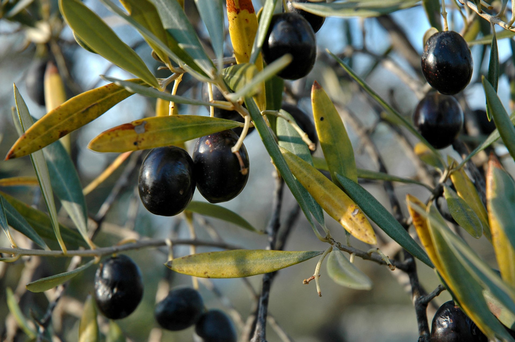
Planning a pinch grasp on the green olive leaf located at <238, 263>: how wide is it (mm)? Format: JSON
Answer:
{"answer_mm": 8}
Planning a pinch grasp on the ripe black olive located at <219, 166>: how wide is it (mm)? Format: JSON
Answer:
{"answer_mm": 15}
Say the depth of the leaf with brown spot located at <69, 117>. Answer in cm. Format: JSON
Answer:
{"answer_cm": 15.2}
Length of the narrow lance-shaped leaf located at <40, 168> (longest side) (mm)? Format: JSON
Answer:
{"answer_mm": 51}
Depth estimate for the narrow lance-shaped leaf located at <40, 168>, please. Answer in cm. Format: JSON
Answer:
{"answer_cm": 17.0}
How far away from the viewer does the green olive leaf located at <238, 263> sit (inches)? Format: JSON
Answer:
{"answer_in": 6.2}
